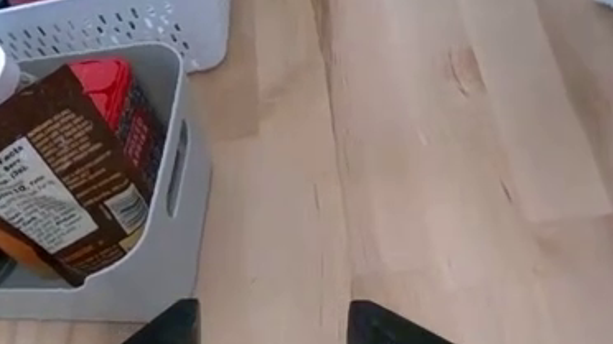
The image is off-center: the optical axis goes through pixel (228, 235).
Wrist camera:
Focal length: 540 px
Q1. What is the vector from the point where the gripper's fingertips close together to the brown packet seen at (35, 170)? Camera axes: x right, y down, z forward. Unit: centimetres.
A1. -10.0, -4.9, 13.8

